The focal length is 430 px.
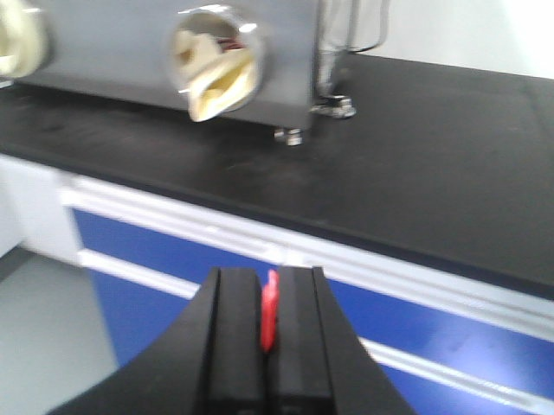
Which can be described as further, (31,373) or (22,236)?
(22,236)

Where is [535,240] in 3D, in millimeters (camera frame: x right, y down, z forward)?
(327, 64, 522)

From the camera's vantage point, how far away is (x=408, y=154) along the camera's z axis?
2.265ft

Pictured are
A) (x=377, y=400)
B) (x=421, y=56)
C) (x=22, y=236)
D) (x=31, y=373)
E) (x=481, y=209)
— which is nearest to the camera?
(x=377, y=400)

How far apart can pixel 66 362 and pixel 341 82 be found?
1.057 m

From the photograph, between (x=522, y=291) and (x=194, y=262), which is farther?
(x=194, y=262)

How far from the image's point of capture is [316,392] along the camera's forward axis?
0.073m

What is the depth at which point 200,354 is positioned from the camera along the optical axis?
79 mm

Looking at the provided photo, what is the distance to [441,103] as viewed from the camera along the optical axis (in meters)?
0.867

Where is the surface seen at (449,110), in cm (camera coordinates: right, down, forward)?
(35.8, -15.3, 83.9)

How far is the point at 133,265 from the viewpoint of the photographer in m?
0.761

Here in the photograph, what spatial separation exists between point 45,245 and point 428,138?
1319mm

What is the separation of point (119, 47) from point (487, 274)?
2.066ft

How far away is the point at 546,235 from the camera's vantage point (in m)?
0.530

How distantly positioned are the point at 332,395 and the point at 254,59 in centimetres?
58.6

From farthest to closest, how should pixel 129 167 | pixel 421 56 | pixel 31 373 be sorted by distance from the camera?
pixel 31 373 → pixel 421 56 → pixel 129 167

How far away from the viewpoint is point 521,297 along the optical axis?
1.606 feet

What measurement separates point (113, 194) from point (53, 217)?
2.744ft

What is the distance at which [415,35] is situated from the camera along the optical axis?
106.6 cm

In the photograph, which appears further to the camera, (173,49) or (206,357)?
(173,49)

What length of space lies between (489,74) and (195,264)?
815 millimetres

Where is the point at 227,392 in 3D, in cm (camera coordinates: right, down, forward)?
(-0.7, 3.6, 7.6)

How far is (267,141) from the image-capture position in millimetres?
713
